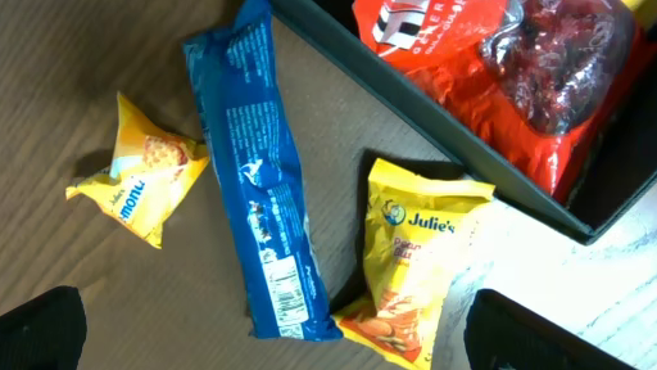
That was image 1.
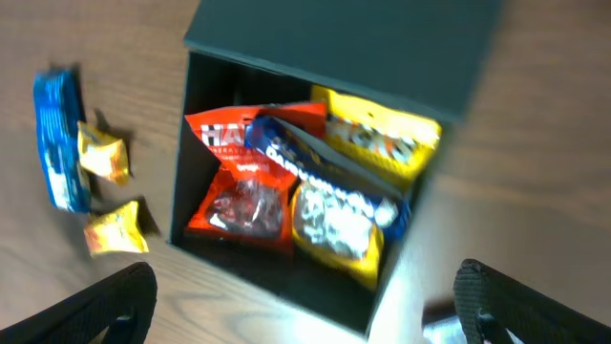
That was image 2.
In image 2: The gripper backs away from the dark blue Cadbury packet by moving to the right.
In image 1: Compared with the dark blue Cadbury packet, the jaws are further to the right in the image.
